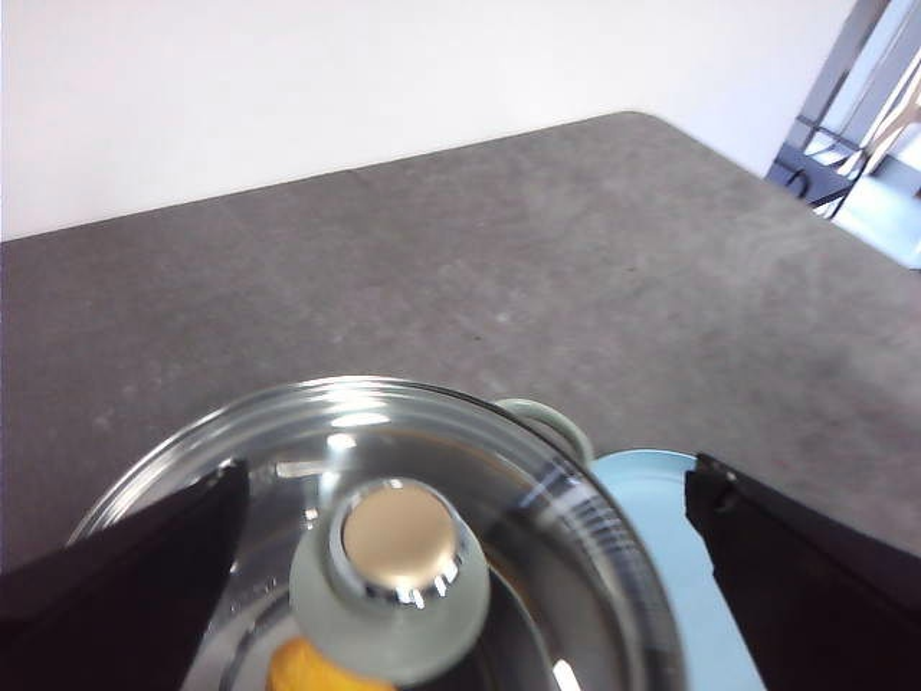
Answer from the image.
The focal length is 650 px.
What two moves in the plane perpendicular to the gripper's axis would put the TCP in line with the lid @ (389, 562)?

left 27 mm, down 69 mm

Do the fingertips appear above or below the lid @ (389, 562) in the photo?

above

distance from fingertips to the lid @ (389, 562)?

~95 mm

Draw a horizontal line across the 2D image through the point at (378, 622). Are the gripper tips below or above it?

above

